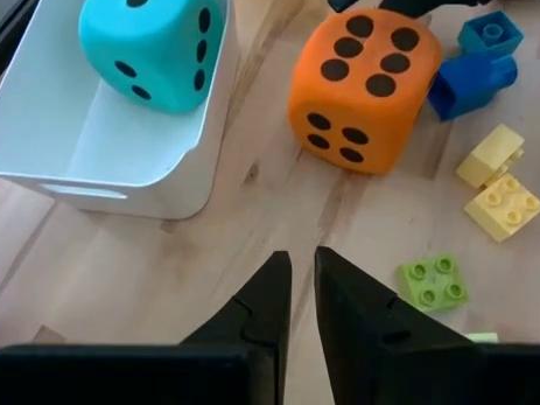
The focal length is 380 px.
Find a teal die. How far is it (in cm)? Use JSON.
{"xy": [151, 25], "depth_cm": 24.7}
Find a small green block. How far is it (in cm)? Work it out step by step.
Location: (430, 281)
Opposite edges: (426, 258), (436, 308)
Apparent size = √((436 − 426)² + (308 − 258)²) = 51 px
Real size ≈ 3.0 cm
Distance = focal length × real size / apparent size = 380 × 3.0 / 51 = 22.4 cm
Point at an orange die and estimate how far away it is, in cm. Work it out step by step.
Location: (369, 62)
Opposite edges: (327, 159), (390, 12)
Apparent size = √((390 − 327)² + (159 − 12)²) = 160 px
Real size ≈ 10.0 cm
Distance = focal length × real size / apparent size = 380 × 10.0 / 160 = 23.8 cm
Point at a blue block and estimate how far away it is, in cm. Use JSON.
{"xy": [490, 35], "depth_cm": 28.9}
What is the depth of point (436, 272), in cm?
23.2
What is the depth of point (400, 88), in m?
0.209
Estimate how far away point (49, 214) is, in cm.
30.3
